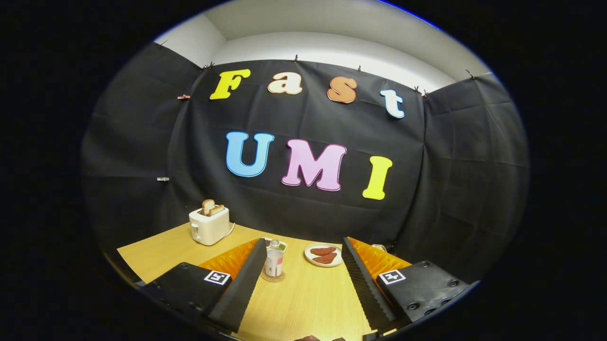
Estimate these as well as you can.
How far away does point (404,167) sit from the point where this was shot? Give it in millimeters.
Approx. 865 mm
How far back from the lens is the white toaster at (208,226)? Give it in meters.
Approx. 0.537 m
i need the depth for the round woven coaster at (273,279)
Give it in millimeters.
Approx. 400 mm
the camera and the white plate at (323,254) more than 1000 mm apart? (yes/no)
No
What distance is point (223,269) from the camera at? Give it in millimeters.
Approx. 76 mm
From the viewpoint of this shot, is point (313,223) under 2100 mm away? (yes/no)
Yes
